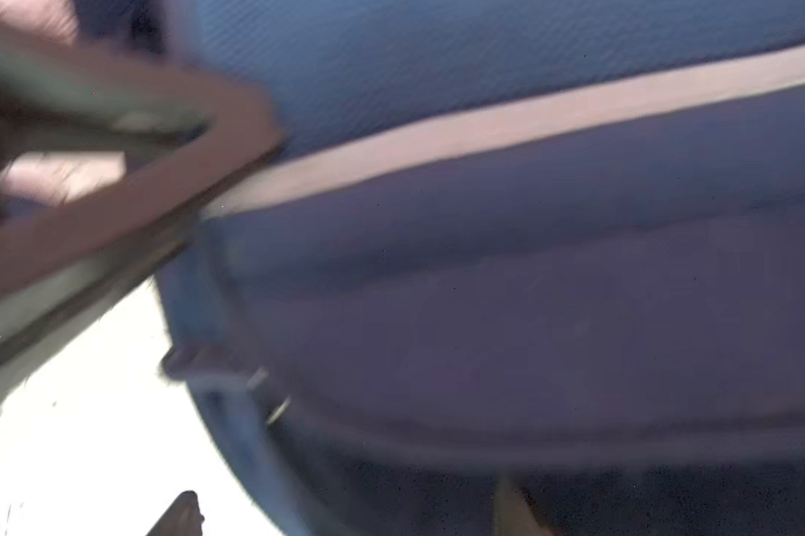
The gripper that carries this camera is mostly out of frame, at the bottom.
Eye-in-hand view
How much more must the gripper move forward for its fingers to be level with the bag near (x=610, y=90)?
~1.8 inches
Estimate how far the bag near (x=610, y=90) sits to the left or right of the gripper tips.
right 2.3 inches
Up or down, and how much, to bring the fingers in line with the bag near (x=610, y=90) in the wrist camera picture?
up 2.6 inches
